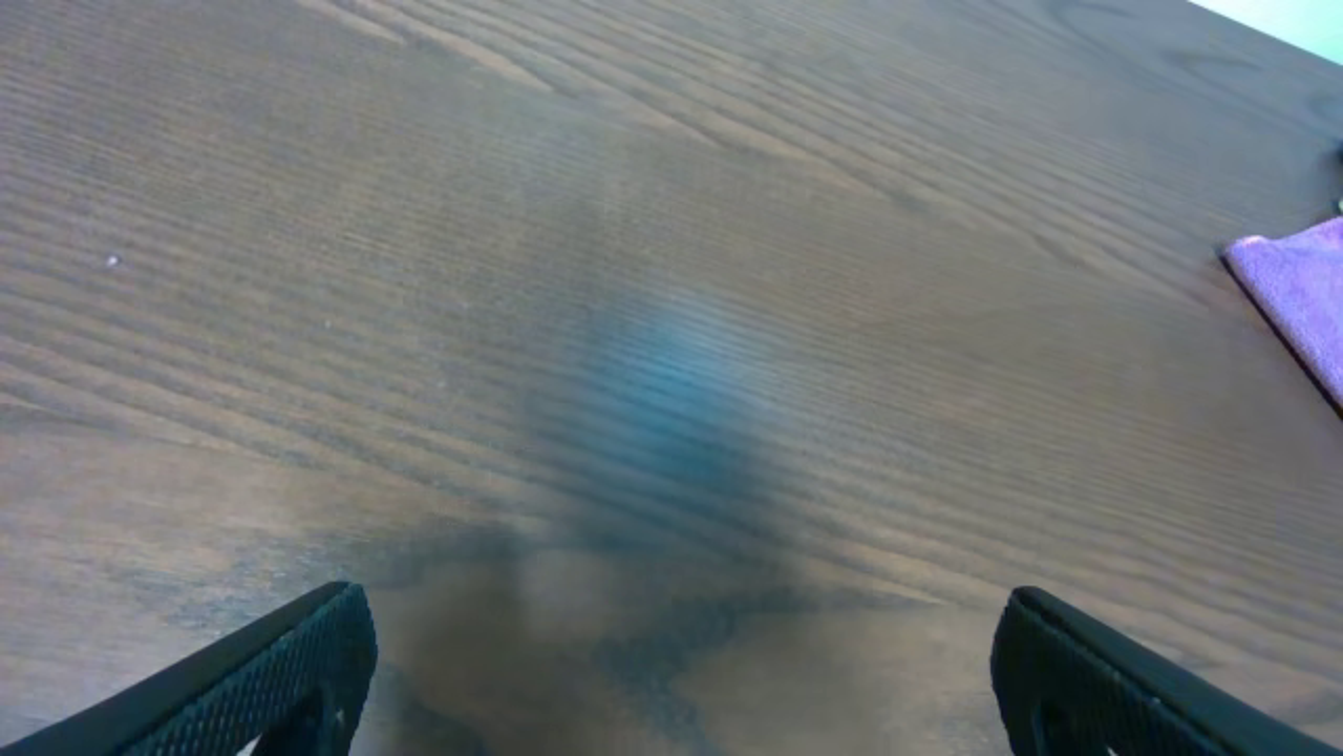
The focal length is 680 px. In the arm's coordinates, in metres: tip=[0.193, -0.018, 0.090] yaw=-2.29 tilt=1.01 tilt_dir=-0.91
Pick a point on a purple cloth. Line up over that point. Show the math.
Purple cloth: at (1285, 269)
Spot straight below the gripper: (559, 692)
Offset right in the image: about 0.362 m
Offset up in the image: about 0.213 m
Image right, in the arm's axes = (cos(yaw), sin(yaw)) = (cos(-2.29), sin(-2.29)) = (-0.659, -0.752)
Image up, in the arm's axes = (-sin(yaw), cos(yaw)) = (0.752, -0.659)
Move = offset right * image right + offset up * image up = 0.362 * (-0.659, -0.752) + 0.213 * (0.752, -0.659) = (-0.078, -0.413) m
Goal = tip + move = (0.193, -0.018) + (-0.078, -0.413) = (0.115, -0.431) m
Distance to move = sqrt((-0.078)^2 + (-0.413)^2) = 0.420 m
Lined up to begin with (within 0.02 m)? 0.420 >= 0.02, so no
